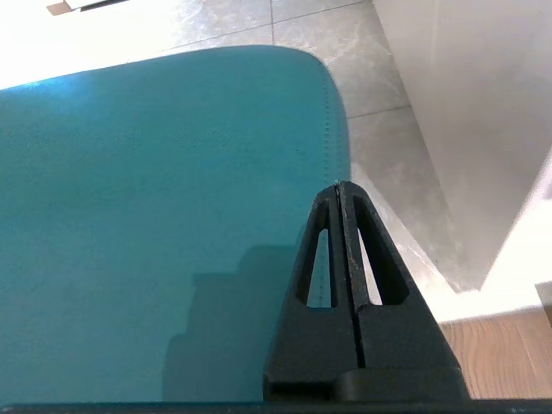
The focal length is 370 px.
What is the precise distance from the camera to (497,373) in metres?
0.599

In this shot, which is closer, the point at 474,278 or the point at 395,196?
the point at 474,278

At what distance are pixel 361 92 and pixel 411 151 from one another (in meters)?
0.272

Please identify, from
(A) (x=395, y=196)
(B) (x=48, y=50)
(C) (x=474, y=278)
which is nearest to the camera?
(C) (x=474, y=278)

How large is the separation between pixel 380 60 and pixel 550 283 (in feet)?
2.583

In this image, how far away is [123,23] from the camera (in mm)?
1774

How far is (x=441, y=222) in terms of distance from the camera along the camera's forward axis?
2.550 feet

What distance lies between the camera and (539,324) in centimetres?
61.7

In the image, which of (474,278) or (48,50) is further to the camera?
(48,50)

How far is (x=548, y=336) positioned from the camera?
23.74 inches

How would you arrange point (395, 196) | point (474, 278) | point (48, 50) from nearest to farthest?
point (474, 278)
point (395, 196)
point (48, 50)

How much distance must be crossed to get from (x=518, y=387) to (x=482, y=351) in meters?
0.075

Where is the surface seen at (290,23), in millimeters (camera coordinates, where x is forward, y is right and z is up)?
(1379, 57, 684)

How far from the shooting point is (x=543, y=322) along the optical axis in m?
0.616

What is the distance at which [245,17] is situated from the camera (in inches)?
58.94

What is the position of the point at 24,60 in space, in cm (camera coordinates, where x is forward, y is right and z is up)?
(186.2, -119.0, 69.7)

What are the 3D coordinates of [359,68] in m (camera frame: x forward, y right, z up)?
(1.129, 0.259, 0.429)

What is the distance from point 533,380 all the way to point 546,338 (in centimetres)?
7.8

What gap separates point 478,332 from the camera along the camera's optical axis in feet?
2.108

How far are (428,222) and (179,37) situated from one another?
1.300 meters

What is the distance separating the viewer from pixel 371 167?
91.3 cm

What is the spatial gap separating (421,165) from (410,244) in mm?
215
